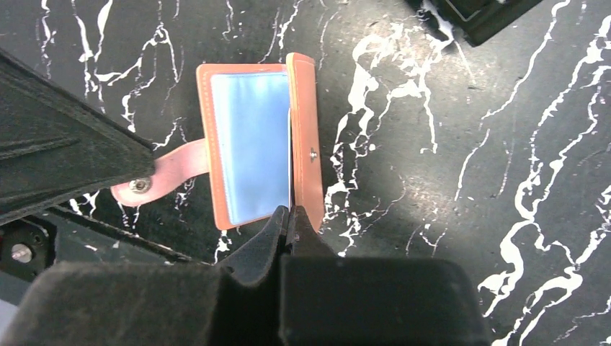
Prompt: What's farther from the viewpoint: pixel (34, 39) or pixel (460, 280)? Tell me briefly.
Response: Pixel (34, 39) is farther.

Prompt: Seen from the camera, which is farther off, pixel (210, 29) or pixel (180, 154)? Tell me briefly.
Response: pixel (210, 29)

Prompt: quick check: pixel (571, 147) or pixel (115, 138) closer to cam? Tell me briefly.
Response: The closer one is pixel (115, 138).

Prompt: Give me the range from the camera to pixel (421, 89). Tell me briefly.
Response: 8.2 in from the camera.

